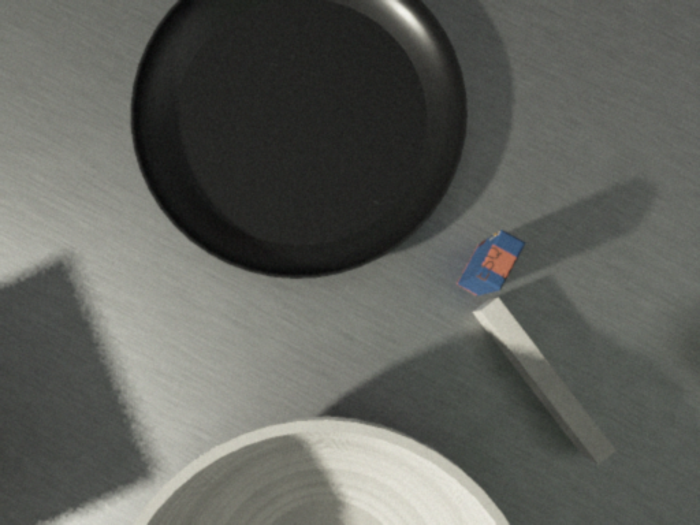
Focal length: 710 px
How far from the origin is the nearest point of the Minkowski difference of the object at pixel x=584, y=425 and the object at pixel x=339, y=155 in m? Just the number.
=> 0.04
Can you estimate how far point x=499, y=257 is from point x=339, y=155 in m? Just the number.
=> 0.09
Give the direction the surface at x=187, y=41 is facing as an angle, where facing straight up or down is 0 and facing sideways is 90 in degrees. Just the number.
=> 28
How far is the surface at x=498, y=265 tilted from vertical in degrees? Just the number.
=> 90
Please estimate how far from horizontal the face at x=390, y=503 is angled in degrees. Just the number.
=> 34
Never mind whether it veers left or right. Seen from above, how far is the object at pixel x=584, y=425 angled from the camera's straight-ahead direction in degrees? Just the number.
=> 37
